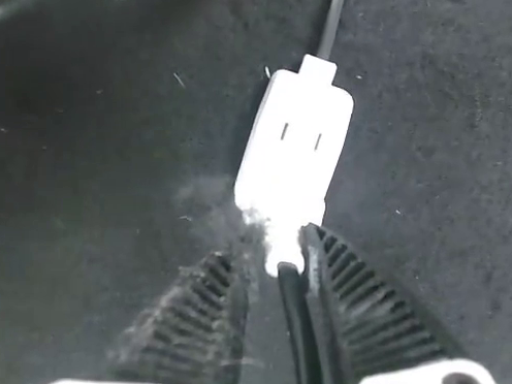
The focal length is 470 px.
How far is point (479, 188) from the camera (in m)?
0.188
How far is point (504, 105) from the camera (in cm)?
17.7
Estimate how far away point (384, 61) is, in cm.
16.6
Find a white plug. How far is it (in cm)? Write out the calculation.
Location: (304, 115)
Opposite edges: (246, 153), (331, 176)
Apparent size = sqrt((331 - 246)^2 + (176 - 153)^2) = 88 px
Real size: about 2.9 cm
Depth = focal length * real size / apparent size = 470 * 2.9 / 88 = 15.5 cm
